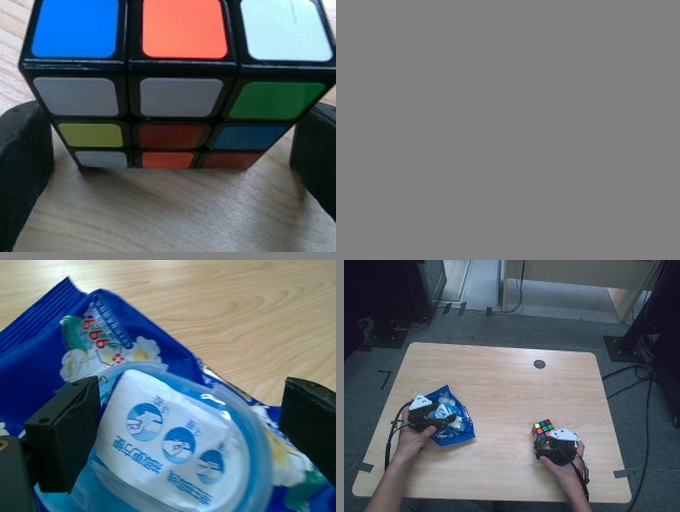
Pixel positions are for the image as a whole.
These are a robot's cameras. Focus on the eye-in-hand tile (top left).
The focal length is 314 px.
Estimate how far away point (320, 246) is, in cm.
9.1
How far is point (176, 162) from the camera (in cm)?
9.4
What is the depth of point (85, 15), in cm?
5.3
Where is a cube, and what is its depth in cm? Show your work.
Pixel: (180, 33)
Opposite edges: (23, 47), (335, 47)
Size in pixels = 335 - 23 = 312 px
Actual size ~ 5.0 cm
Depth = focal length * actual size / size in pixels = 314 * 5.0 / 312 = 5.0 cm
